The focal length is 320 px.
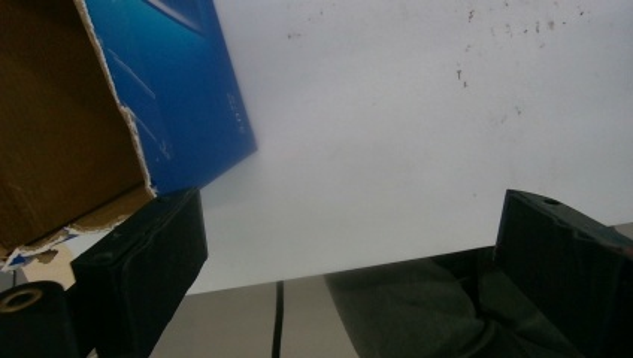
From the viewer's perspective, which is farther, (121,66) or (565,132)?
(565,132)

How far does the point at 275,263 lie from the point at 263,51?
19.8 cm

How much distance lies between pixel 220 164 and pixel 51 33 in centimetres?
14.5

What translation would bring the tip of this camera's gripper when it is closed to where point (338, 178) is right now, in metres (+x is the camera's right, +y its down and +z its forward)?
(0.010, -0.007, 0.185)

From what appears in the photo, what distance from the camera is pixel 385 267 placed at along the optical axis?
43.0cm

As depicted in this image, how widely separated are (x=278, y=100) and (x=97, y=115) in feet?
0.451

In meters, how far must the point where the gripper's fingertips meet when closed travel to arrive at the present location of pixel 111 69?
0.104

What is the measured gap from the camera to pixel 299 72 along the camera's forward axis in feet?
0.903

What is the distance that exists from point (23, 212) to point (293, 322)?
3.408 feet

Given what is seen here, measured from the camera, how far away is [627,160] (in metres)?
0.278

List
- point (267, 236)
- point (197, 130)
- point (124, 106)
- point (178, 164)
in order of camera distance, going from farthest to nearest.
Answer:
point (267, 236) → point (197, 130) → point (178, 164) → point (124, 106)

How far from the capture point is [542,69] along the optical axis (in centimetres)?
26.3

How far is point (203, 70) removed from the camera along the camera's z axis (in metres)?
0.213

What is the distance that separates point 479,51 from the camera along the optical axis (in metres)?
0.262

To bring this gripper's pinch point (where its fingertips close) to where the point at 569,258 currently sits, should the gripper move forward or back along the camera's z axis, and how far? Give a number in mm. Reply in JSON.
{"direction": "back", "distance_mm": 39}

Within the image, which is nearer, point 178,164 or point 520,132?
point 178,164

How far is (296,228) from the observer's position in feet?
1.023

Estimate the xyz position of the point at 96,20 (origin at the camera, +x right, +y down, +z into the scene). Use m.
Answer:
(-0.084, -0.061, 0.123)

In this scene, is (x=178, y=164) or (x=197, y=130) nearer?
(x=178, y=164)

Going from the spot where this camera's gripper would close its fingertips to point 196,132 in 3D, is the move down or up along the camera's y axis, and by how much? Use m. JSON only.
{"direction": "up", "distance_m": 0.034}

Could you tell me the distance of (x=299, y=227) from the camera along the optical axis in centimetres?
31.1

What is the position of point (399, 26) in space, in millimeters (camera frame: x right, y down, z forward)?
(68, -124, 261)

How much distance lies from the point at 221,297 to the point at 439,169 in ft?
3.421

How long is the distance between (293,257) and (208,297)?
3.146 feet

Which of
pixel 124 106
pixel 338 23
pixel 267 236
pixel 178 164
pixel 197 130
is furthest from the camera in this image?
pixel 267 236

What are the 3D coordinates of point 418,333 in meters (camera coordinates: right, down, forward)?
(0.133, 0.199, 0.413)

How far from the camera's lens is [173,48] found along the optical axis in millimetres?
179
